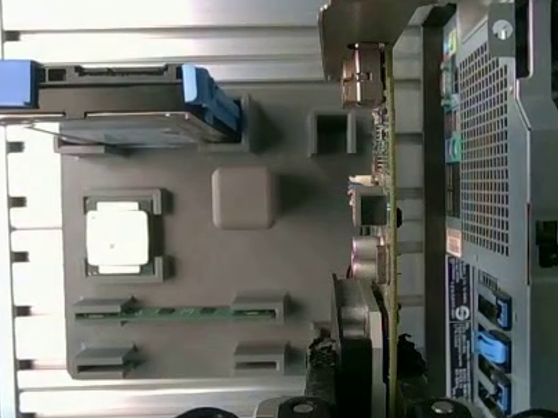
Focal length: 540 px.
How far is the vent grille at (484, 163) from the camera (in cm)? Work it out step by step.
Real span ≈ 11.1 cm
Edge pixels: (484, 44), (484, 247)
Span in pixels = 247 − 44 = 203 px
Depth = focal length × real span ÷ span in pixels = 540 × 11.1 ÷ 203 = 29.5 cm
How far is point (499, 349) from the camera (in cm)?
26.5
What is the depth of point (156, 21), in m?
0.40
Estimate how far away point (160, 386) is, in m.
0.40
